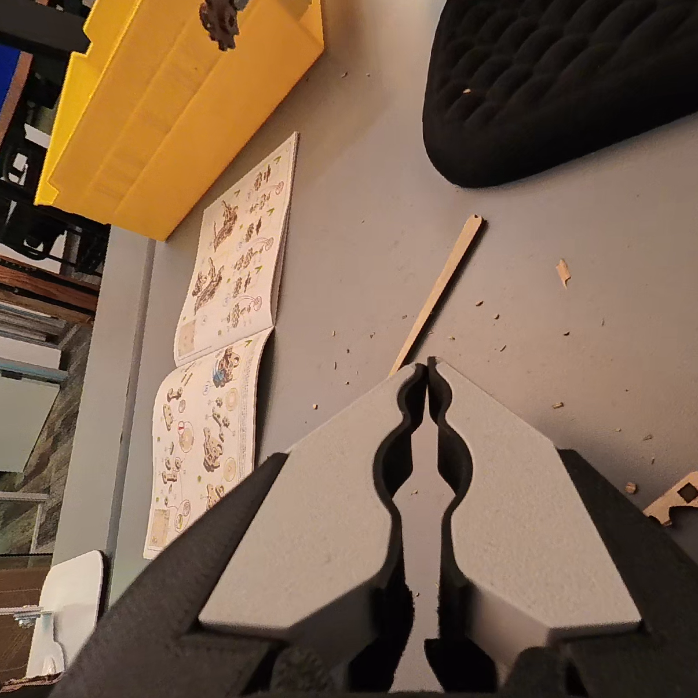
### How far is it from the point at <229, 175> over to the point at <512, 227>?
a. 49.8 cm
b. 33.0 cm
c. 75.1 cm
b

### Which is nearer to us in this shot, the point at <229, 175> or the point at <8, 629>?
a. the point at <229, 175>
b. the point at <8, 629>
a

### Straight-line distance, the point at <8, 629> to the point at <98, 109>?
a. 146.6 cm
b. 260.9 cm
b

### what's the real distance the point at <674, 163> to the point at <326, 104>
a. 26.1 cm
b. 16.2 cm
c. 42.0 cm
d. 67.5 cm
a

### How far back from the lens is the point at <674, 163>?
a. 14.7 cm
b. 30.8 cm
a

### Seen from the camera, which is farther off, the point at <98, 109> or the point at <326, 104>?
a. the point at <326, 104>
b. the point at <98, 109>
b

